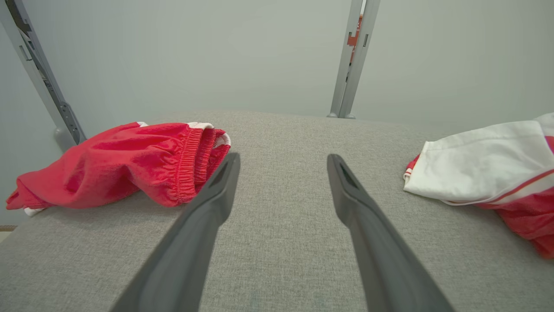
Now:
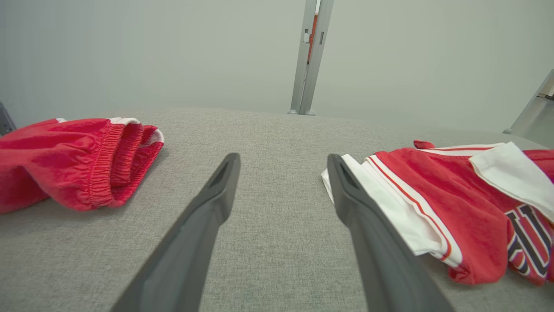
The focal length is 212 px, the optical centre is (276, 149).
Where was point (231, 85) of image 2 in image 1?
[272, 88]
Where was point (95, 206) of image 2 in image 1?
[180, 203]
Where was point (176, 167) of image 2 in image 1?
[242, 169]
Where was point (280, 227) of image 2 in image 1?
[348, 231]
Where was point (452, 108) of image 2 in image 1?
[506, 111]
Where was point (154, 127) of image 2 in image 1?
[222, 131]
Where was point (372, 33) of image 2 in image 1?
[419, 33]
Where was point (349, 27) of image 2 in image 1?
[396, 28]
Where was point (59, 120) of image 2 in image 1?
[140, 124]
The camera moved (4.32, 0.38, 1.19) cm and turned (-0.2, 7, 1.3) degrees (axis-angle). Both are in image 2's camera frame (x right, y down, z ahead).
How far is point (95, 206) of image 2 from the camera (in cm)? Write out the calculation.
In image 1: (180, 203)
Lens distortion: too large to triangulate
Depth by eye ≈ 18.3 cm
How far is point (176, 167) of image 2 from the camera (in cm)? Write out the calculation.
In image 1: (242, 169)
Lens distortion: small
With the camera's turn undone = (242, 169) rotated by (0.2, -7, -1.3) degrees = (215, 170)
Parallax in x = 215 - 176 = 39 px
Pixels from centre = 215 - 276 = -61 px
Depth = (focal length · move right - pixels from centre · move ahead) / parallax = (212 · 4.32 - (-61) · 1.19) / 39 = (915.84 - (-72.59)) / 39 = 988.43 / 39 = 25.3 cm
